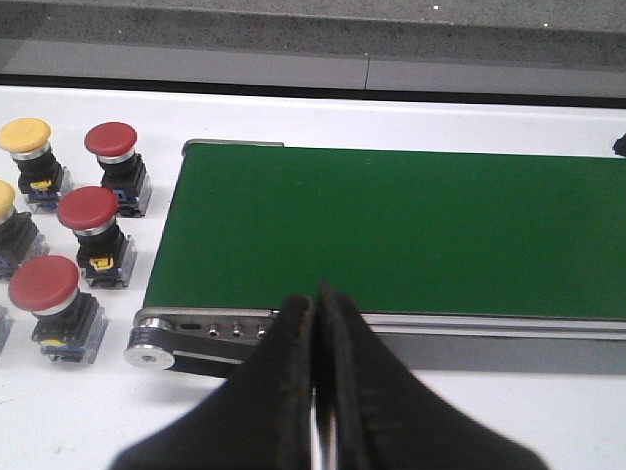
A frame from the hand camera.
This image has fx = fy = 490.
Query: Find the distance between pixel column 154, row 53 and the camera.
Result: Approx. 51.0 centimetres
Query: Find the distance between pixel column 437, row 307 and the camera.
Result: Approx. 29.7 centimetres
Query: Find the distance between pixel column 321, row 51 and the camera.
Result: Approx. 50.6 centimetres
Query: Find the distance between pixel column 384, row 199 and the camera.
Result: Approx. 35.4 centimetres
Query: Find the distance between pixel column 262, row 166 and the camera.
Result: Approx. 37.0 centimetres
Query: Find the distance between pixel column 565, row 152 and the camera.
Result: Approx. 50.6 centimetres
